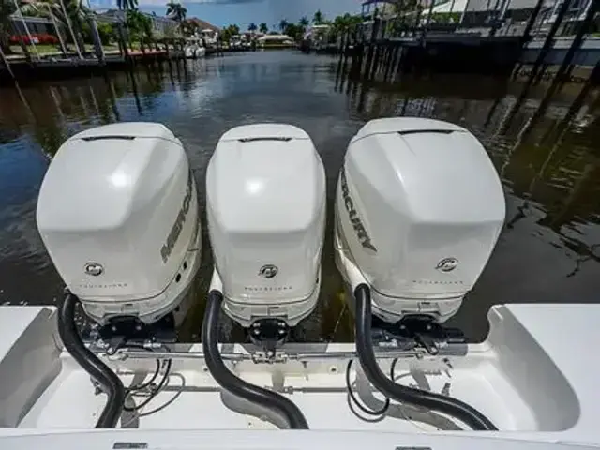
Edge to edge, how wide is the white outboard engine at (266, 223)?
0.50m
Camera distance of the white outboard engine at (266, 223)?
1.88m
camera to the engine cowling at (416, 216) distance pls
1.89m
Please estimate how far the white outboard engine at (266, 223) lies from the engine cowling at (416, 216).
0.62m
